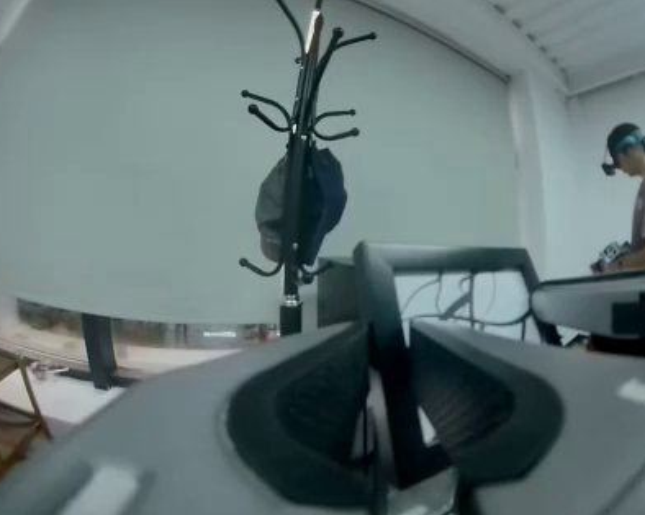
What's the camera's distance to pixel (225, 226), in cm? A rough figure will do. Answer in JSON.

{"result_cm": 94}

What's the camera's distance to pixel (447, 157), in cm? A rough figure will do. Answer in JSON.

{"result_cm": 119}

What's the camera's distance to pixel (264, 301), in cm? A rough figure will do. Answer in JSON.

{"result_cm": 102}

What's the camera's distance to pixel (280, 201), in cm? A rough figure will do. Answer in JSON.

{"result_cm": 56}

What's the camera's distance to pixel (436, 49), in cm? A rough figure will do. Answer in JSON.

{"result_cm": 110}

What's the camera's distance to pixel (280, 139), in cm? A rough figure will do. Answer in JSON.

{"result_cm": 95}

